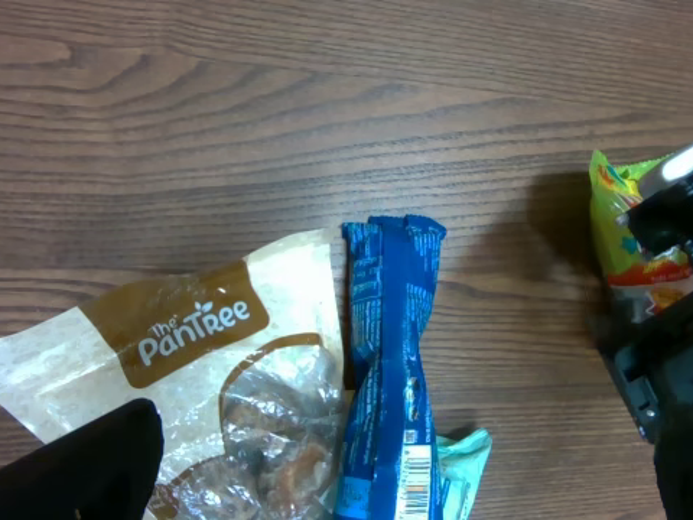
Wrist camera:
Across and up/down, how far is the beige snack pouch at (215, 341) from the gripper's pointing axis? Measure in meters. 0.090 m to the left, then 0.063 m down.
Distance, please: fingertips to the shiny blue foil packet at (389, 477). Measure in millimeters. 144 mm.
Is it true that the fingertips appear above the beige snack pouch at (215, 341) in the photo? No.
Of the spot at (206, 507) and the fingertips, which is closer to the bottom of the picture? The spot at (206, 507).
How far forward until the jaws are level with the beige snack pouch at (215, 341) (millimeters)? 117 mm.
